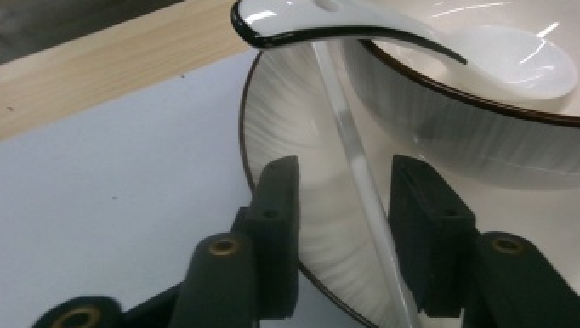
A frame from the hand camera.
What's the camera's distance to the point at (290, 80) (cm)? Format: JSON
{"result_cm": 16.0}

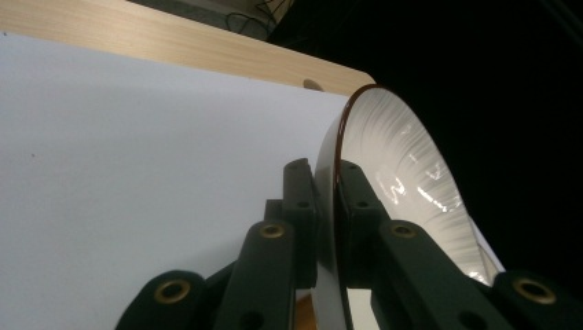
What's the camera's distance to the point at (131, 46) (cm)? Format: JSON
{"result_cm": 28.5}

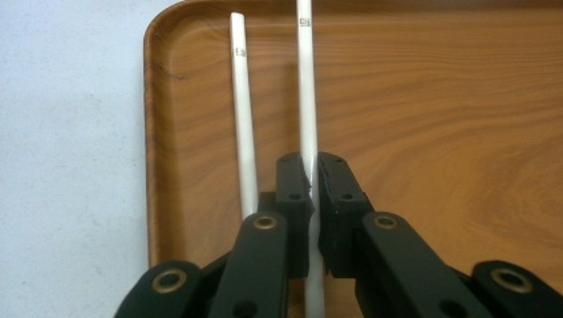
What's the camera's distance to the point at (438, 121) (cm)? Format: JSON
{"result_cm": 14.5}

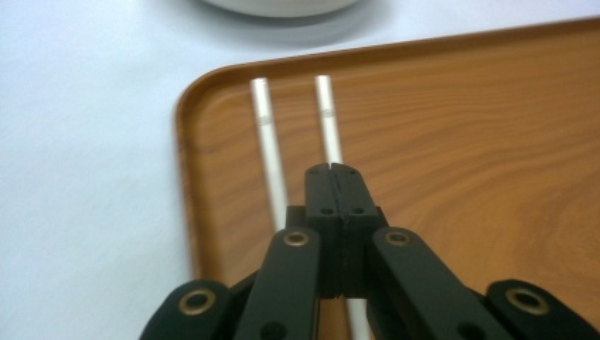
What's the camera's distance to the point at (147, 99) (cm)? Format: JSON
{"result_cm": 16.6}

